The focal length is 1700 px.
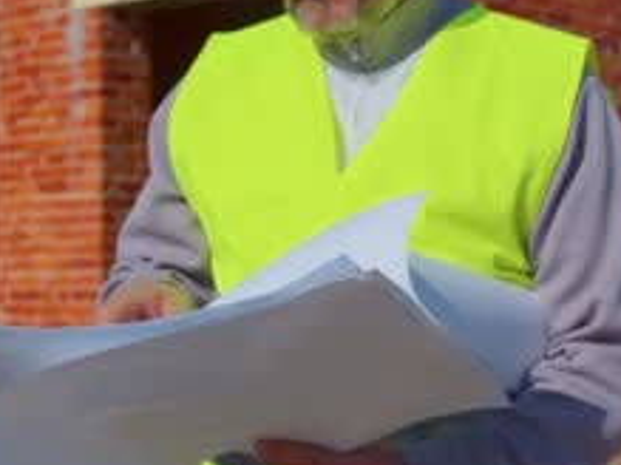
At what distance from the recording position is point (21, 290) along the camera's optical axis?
8.65m

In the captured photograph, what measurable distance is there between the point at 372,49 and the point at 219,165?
23cm

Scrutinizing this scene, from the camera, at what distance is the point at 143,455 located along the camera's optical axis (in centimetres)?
183

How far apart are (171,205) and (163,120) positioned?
116 millimetres

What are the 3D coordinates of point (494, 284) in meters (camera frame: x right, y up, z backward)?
(0.19, -0.06, -1.80)

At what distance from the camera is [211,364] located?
164cm

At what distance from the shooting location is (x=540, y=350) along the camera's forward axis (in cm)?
184

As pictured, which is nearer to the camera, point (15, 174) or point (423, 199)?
point (423, 199)

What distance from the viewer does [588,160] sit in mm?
1852

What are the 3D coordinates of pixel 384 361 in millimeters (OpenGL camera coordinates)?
(70, -123, -1628)

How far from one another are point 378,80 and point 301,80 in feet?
0.30

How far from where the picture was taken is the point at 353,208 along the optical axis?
190cm

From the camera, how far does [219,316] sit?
1.57 meters

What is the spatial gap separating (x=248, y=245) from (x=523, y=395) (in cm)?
38

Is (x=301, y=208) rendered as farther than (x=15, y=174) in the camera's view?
No

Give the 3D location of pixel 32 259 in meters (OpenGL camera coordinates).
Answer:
(-1.40, -0.14, -8.57)

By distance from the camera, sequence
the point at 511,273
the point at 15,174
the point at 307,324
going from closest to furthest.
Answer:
1. the point at 307,324
2. the point at 511,273
3. the point at 15,174

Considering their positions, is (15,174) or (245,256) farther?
(15,174)

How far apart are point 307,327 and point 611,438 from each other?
15.6 inches

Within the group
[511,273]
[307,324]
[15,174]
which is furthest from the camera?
[15,174]

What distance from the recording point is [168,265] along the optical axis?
211 cm

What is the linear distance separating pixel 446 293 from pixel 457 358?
113mm

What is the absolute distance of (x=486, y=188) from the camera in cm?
184
